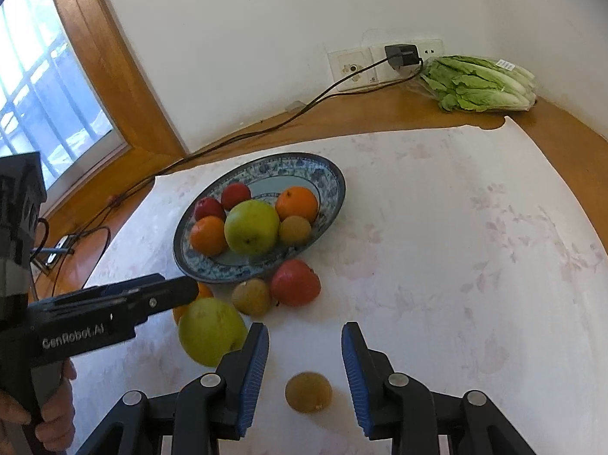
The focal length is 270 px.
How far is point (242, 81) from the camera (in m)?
0.409
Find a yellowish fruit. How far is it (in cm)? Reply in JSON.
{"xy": [295, 230], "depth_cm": 19.6}
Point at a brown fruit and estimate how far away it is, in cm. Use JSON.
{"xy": [307, 391], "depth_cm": 12.6}
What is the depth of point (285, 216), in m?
0.210
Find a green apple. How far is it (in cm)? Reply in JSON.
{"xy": [210, 327], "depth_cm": 14.6}
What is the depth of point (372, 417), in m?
0.067
